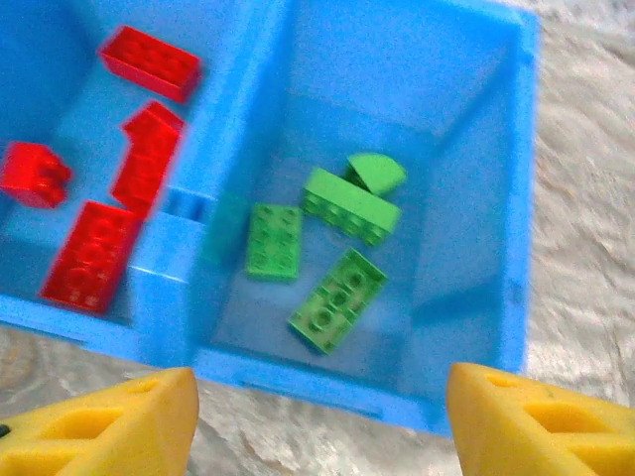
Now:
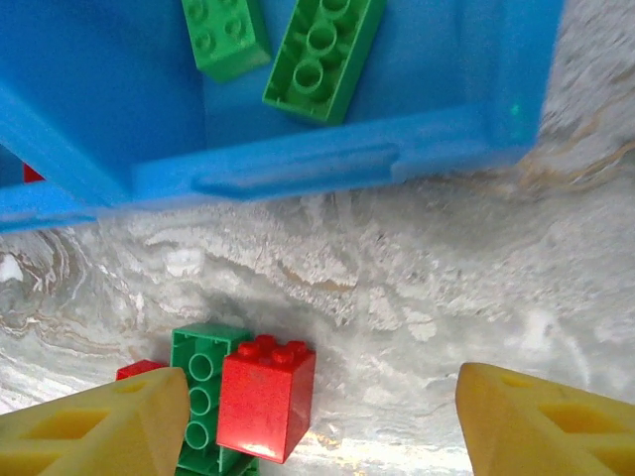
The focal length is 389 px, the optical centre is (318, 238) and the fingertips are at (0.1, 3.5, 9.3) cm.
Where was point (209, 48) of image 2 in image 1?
[260, 262]
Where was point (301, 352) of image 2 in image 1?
out of view
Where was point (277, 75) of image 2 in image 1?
[304, 308]
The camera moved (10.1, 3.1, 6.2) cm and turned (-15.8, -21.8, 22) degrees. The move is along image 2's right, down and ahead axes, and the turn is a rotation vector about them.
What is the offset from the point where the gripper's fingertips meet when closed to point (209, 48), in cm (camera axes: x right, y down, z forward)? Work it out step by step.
Match in image 1: (260, 262)
Lens distortion: small
Without the rotation = (260, 262) rotated by (15.8, 21.8, -22) degrees = (400, 146)
Disparity in x = 400 - 209 = 191 px
Pixels from centre = 400 - 318 = 82 px
Depth = (focal length × move right - pixels from centre × move ahead) / disparity = (389 × 10.1 - 82 × 6.2) / 191 = (3928.9 - 508.4) / 191 = 3420.5 / 191 = 17.9 cm
Right of the camera ≈ -5.1 cm
Down from the camera ≈ -8.9 cm
From the fingertips = (right, down, depth) - fingertips = (-5.1, -8.9, 17.9) - (0.1, 3.5, 9.3) = (-5.2, -12.4, 8.6) cm
Between the fingers? no
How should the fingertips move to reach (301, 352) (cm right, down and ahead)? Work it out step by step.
Match in image 1: out of view, so can't triangulate
Depth by eye ≈ 17.5 cm
Right of the camera = (x - centre x) × depth / focal length = (301 - 318) × 17.5 / 389 = -0.8 cm
Down from the camera = (y - centre y) × depth / focal length = (352 - 238) × 17.5 / 389 = 5.1 cm
From the fingertips = (right, down, depth) - fingertips = (-0.8, 5.1, 17.5) - (0.1, 3.5, 9.3) = (-0.9, 1.6, 8.2) cm
Between the fingers? no
